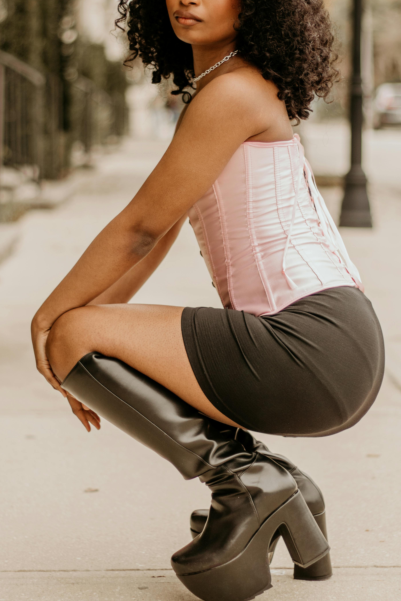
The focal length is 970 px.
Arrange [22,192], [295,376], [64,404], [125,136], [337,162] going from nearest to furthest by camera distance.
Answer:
[295,376]
[64,404]
[22,192]
[337,162]
[125,136]

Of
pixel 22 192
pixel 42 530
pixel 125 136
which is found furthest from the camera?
pixel 125 136

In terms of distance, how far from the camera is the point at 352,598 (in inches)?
92.9

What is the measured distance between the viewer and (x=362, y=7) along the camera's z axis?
9.03 metres

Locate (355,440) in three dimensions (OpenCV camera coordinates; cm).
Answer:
(55, 50, 350)

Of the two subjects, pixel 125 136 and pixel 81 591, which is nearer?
pixel 81 591

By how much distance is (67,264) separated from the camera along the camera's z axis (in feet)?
22.0

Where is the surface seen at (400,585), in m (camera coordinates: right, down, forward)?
(0.49, 0.70, 2.42)

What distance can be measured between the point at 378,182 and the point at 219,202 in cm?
1291

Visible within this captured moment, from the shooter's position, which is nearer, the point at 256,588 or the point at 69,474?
the point at 256,588

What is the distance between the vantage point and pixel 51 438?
137 inches

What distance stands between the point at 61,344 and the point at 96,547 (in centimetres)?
70

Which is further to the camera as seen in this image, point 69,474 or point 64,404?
point 64,404

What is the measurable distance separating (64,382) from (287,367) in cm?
52

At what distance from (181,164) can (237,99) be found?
0.19 m

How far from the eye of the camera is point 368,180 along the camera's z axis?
11241 mm

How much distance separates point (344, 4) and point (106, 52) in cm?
4056

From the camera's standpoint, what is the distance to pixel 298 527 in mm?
2319

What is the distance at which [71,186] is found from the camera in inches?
432

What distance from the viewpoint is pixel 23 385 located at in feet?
13.4

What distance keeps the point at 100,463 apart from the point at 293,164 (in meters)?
1.42

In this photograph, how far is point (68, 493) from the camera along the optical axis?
3021 millimetres

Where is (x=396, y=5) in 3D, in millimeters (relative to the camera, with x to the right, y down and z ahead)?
(13360, -20170, 65278)
